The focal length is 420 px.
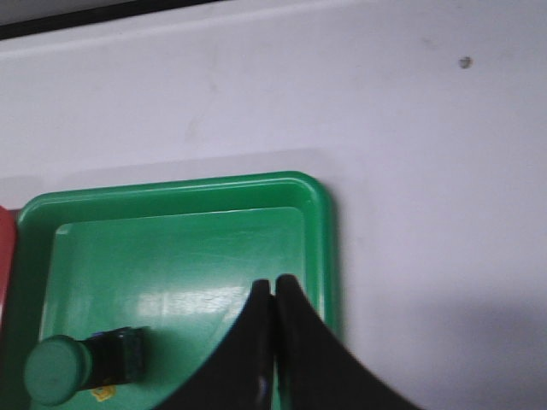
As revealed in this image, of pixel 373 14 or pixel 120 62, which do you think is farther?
pixel 120 62

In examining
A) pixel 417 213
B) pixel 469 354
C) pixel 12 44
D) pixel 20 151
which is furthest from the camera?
pixel 12 44

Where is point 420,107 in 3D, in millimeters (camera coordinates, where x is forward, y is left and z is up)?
(322, -114, 67)

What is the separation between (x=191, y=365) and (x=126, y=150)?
0.185m

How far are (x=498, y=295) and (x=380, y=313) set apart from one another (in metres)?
0.076

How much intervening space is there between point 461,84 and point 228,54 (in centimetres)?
19.2

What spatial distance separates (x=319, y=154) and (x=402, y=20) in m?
0.131

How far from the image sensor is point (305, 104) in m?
0.341

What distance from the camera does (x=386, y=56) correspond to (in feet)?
1.110

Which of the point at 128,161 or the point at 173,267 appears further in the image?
the point at 128,161

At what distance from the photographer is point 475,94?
0.315m

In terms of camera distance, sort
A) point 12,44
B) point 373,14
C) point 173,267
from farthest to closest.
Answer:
point 12,44 → point 373,14 → point 173,267

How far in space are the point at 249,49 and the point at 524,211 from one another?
24.8 cm

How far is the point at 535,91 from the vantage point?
1.006ft

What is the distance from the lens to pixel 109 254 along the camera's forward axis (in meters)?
0.344

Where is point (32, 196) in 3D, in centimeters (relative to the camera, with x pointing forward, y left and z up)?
(37.3, 21.0, -0.2)

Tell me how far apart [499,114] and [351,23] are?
0.138 metres

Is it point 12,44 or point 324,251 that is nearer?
point 324,251

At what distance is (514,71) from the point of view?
31.4 cm

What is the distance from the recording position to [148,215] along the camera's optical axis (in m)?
0.342

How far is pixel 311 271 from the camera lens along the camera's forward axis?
293mm

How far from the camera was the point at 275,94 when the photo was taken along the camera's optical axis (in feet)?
1.147

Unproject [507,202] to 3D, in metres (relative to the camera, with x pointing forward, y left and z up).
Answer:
(0.291, -0.162, -0.005)
